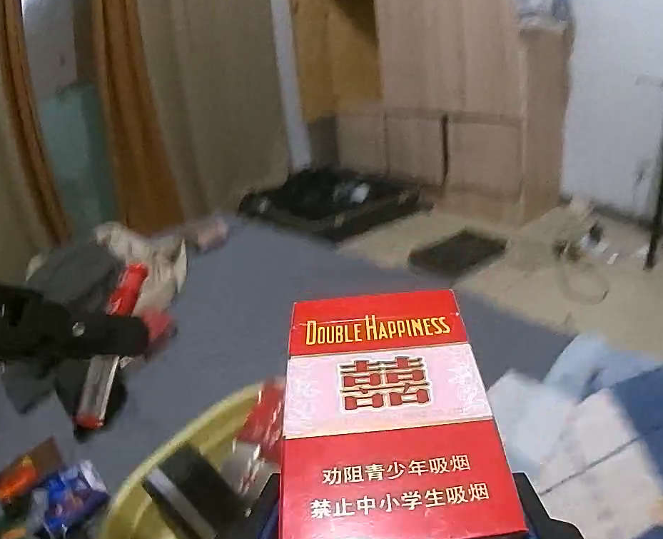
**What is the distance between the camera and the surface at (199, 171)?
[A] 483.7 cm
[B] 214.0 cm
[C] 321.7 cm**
[B]

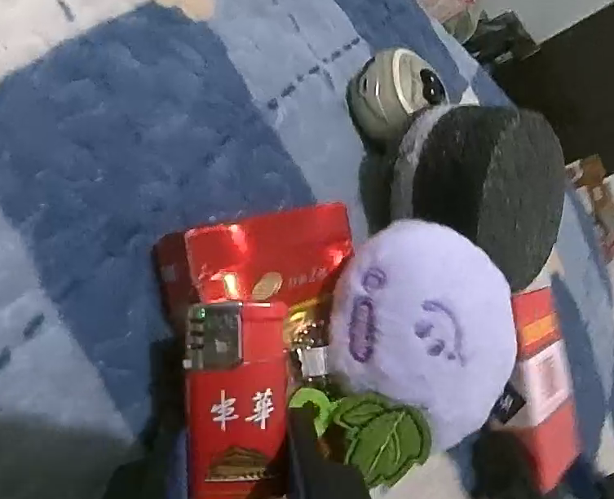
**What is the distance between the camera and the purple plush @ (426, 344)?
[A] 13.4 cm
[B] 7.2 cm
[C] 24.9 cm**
[A]

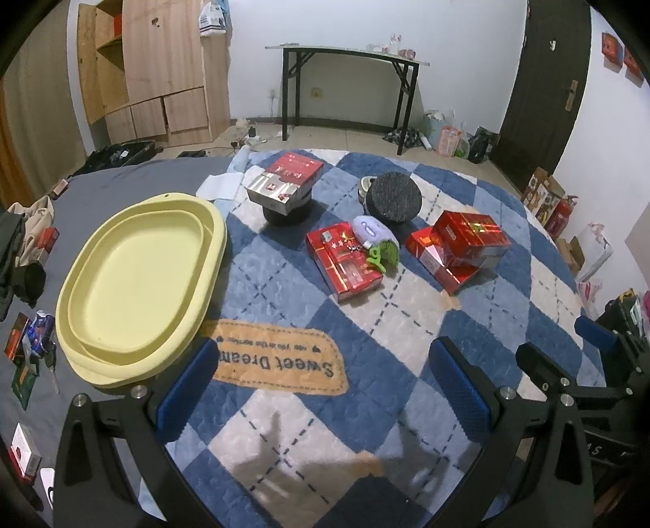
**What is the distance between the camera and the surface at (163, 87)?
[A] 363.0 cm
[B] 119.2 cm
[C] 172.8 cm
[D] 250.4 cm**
[B]

